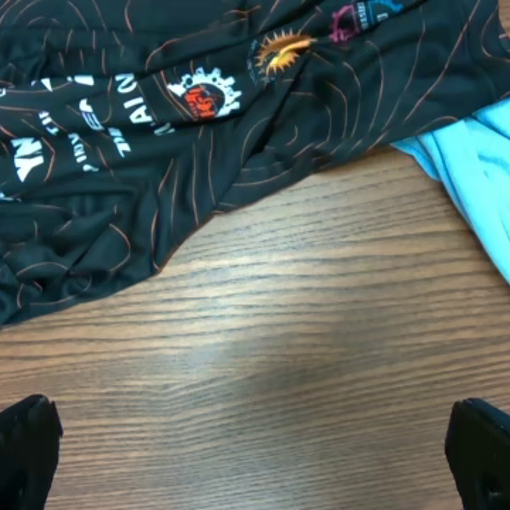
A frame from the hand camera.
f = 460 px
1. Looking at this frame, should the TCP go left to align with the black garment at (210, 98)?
yes
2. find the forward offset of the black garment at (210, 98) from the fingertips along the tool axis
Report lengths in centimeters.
22.6
